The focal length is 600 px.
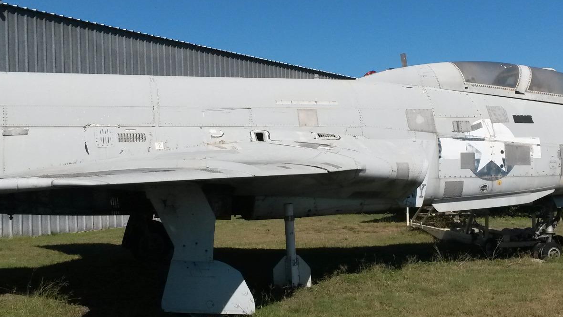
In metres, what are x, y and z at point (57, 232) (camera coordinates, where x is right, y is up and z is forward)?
(-6.06, -2.05, 16.90)

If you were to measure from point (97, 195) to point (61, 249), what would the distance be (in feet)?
17.6

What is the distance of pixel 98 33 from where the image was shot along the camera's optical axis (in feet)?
58.0

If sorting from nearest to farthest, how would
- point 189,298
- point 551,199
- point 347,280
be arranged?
point 189,298
point 347,280
point 551,199

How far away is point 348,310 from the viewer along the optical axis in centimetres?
675

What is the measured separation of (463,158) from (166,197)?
458 centimetres

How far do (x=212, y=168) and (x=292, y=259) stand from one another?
2.33m

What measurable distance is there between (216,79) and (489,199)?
4607 mm

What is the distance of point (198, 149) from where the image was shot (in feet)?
25.2

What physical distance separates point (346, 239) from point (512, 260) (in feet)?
15.2

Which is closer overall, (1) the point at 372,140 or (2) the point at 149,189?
(2) the point at 149,189

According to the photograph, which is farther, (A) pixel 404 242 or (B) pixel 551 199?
(A) pixel 404 242

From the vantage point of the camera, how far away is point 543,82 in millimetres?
9953

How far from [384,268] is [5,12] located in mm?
11815

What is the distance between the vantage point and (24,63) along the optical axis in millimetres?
15921

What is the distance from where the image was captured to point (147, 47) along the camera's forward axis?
1893cm

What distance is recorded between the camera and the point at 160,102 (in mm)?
8200

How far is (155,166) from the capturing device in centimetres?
615

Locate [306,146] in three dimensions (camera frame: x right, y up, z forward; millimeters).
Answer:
(332, 151, 7718)

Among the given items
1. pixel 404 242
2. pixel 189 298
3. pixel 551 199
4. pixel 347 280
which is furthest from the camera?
pixel 404 242

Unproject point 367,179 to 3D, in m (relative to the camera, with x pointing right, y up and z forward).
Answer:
(1.07, -0.26, 7.32)

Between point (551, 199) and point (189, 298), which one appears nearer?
point (189, 298)

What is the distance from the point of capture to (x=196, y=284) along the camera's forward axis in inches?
254
